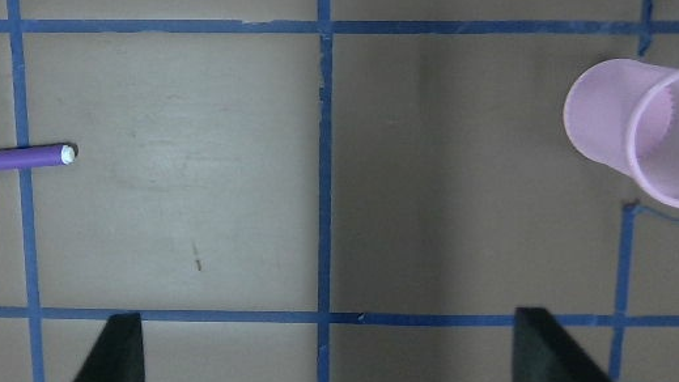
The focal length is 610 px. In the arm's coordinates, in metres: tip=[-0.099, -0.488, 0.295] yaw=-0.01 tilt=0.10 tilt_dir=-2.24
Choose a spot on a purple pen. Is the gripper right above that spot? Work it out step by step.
Purple pen: at (54, 155)
Spot straight below the gripper: (317, 109)
Gap right in the picture ≈ -0.201 m
Gap up in the picture ≈ -0.034 m
Picture right, in the arm's axes = (cos(yaw), sin(yaw)) = (cos(-0.01), sin(-0.01)) = (1.000, -0.010)
Picture up, in the arm's axes = (-sin(yaw), cos(yaw)) = (0.010, 1.000)
Move = gap right * picture right + gap up * picture up = -0.201 * (1.000, -0.010) + (-0.034) * (0.010, 1.000) = (-0.201, -0.032) m
Goal = tip + move = (-0.099, -0.488) + (-0.201, -0.032) = (-0.300, -0.520) m
Distance to move = sqrt((-0.201)^2 + (-0.032)^2) = 0.204 m
Lined up (within 0.02 m)? 0.204 >= 0.02, so no
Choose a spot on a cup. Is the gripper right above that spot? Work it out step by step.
Cup: at (629, 106)
Spot straight below the gripper: (317, 109)
Gap right in the picture ≈ 0.193 m
Gap up in the picture ≈ 0.016 m
Picture right, in the arm's axes = (cos(yaw), sin(yaw)) = (cos(-0.01), sin(-0.01)) = (1.000, -0.010)
Picture up, in the arm's axes = (-sin(yaw), cos(yaw)) = (0.010, 1.000)
Move = gap right * picture right + gap up * picture up = 0.193 * (1.000, -0.010) + 0.016 * (0.010, 1.000) = (0.193, 0.014) m
Goal = tip + move = (-0.099, -0.488) + (0.193, 0.014) = (0.094, -0.474) m
Distance to move = sqrt(0.193^2 + 0.014^2) = 0.194 m
Lined up (within 0.02 m)? 0.194 >= 0.02, so no
